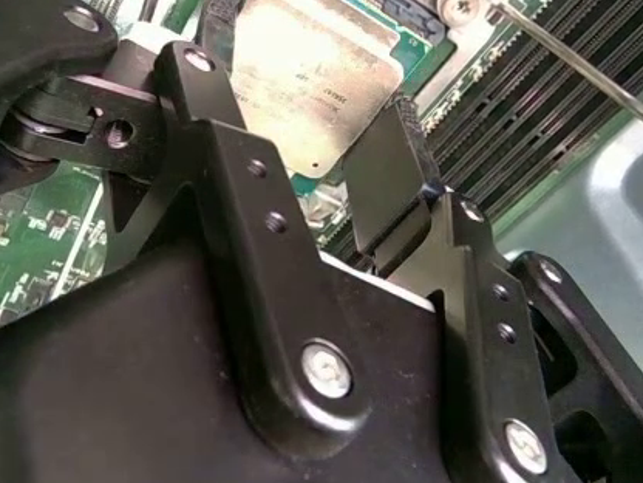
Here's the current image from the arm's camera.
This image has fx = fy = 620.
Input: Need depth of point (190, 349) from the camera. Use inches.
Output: roughly 2.7 inches
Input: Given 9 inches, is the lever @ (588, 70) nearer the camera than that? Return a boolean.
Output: true
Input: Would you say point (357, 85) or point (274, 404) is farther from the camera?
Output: point (357, 85)
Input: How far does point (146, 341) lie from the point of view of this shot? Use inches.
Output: roughly 2.6 inches
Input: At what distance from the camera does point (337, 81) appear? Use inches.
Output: roughly 6.0 inches
